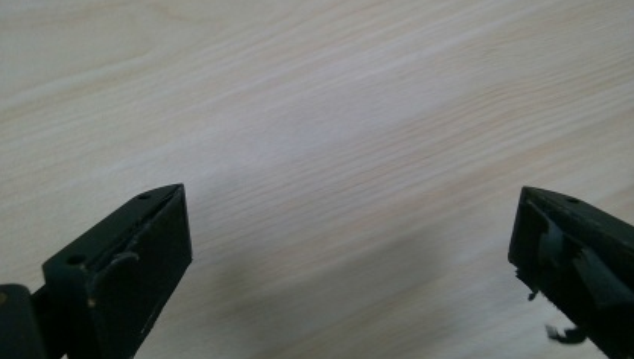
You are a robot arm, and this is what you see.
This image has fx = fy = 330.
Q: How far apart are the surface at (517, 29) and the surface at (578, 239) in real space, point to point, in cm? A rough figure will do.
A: 11 cm.
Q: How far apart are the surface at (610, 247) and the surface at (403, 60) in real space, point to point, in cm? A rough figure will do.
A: 10 cm.
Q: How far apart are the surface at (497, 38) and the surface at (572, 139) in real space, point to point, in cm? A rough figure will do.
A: 5 cm.
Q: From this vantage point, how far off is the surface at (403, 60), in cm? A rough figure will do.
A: 14 cm.
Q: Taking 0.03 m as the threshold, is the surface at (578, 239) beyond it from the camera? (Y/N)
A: Y.
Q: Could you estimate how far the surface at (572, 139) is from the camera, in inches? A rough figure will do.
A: 5 in.
